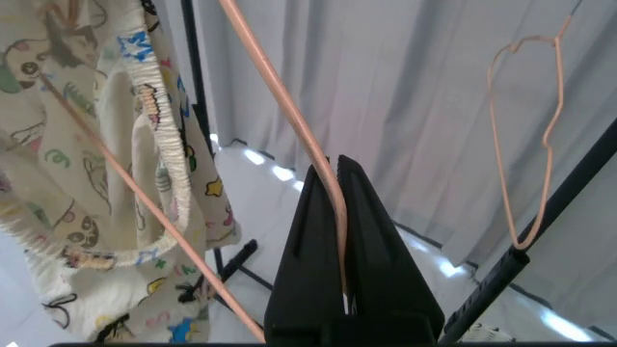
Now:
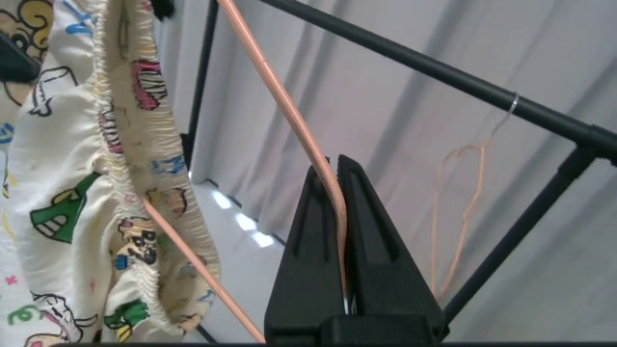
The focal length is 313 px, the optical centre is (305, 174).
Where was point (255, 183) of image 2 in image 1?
[282, 133]
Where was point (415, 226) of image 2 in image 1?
[461, 141]
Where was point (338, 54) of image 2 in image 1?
out of view
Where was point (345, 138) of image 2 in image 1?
[365, 62]
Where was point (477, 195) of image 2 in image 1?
[532, 91]
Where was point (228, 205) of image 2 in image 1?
[262, 160]
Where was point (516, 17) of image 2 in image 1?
out of view
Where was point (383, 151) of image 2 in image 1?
[411, 67]
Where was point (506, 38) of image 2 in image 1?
out of view
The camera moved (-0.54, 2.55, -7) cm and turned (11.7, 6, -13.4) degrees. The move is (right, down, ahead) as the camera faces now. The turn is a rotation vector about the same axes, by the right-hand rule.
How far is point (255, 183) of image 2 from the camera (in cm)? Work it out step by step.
Match in image 1: (282, 133)
Lens distortion: small
Without the rotation = (282, 133) rotated by (-11.7, -6, 13.4) degrees = (252, 188)
Shift in y = 188 - 183 = 5 px, too small to triangulate
Estimated depth ≈ 165.7 cm
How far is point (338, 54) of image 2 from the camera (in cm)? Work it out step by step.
Match in image 1: out of view, so can't triangulate
Estimated depth ≈ 113.4 cm
